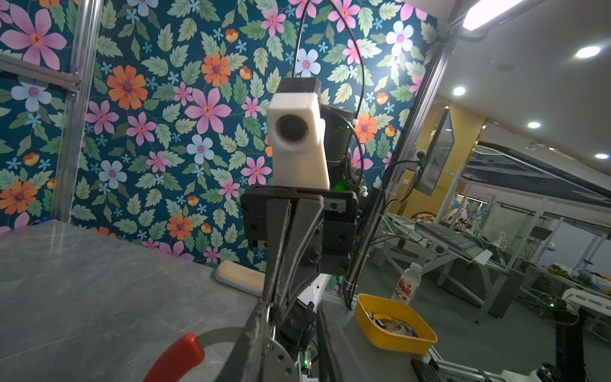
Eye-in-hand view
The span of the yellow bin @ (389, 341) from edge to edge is 25.7 cm.
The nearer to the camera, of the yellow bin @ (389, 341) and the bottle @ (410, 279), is the yellow bin.
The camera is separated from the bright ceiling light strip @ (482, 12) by 51.5 cm.
